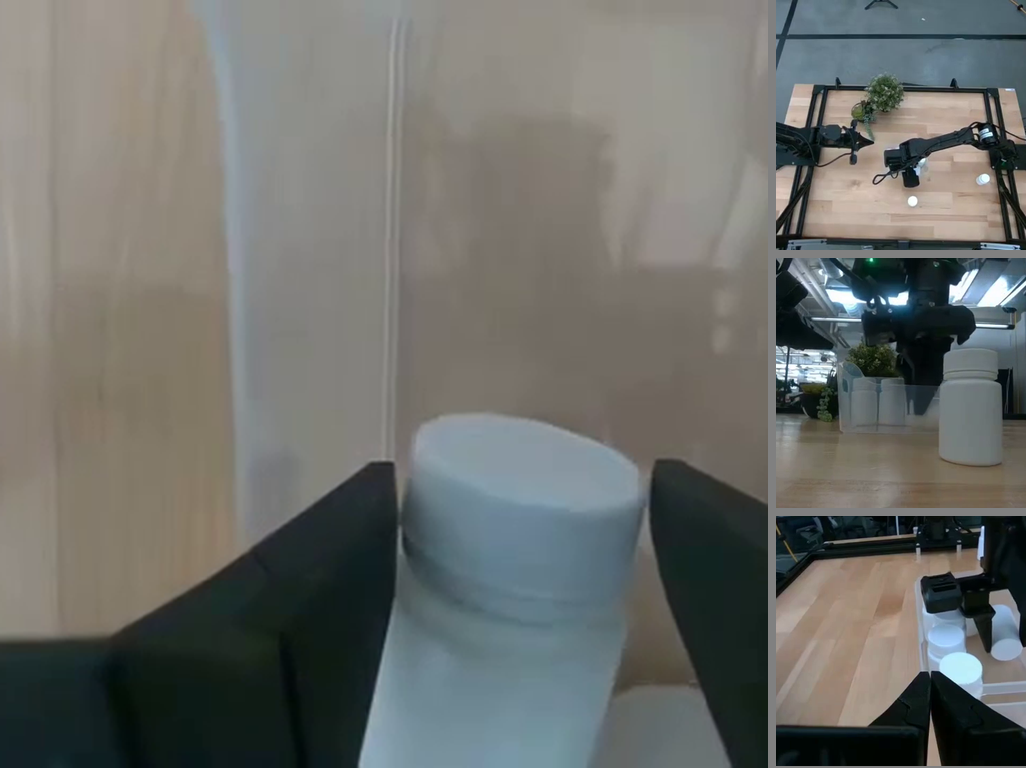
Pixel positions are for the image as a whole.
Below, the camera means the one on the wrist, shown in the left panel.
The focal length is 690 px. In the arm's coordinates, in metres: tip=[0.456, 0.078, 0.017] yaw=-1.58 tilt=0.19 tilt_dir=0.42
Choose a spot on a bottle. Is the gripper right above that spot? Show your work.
Bottle: at (512, 566)
Spot straight below the gripper: (516, 501)
Offset right in the image ≈ -0.001 m
Offset up in the image ≈ -0.004 m
Image right, in the arm's axes = (cos(yaw), sin(yaw)) = (cos(-1.58), sin(-1.58)) = (-0.009, -1.000)
Image up, in the arm's axes = (-sin(yaw), cos(yaw)) = (1.000, -0.009)
Move = offset right × image right + offset up × image up = -0.001 × (-0.009, -1.000) + (-0.004) × (1.000, -0.009) = (-0.004, 0.001) m
New position = tip + move = (0.456, 0.078) + (-0.004, 0.001) = (0.452, 0.079) m
Distance to move = √((-0.004)² + 0.001²) = 0.004 m
Lined up (within 0.02 m)? 0.004 < 0.02, so yes
